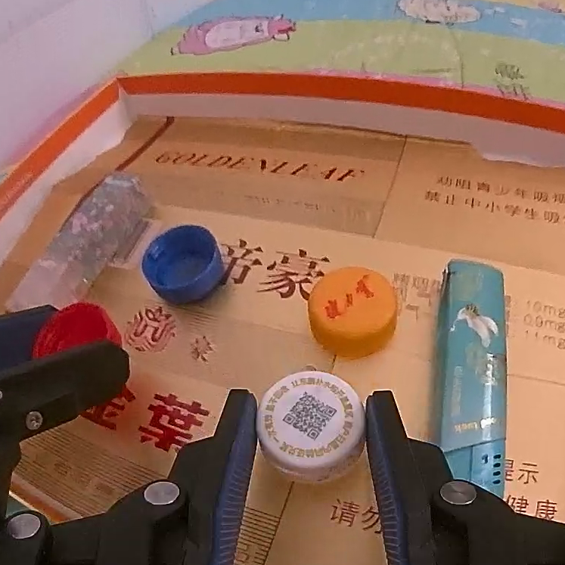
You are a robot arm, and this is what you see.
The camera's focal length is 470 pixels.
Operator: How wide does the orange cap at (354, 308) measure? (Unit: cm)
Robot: 2.9 centimetres
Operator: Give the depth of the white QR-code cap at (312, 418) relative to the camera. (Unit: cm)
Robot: 11.9 centimetres
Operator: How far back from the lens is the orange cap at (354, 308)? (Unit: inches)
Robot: 5.9 inches
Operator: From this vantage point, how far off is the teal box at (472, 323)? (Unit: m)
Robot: 0.142 metres
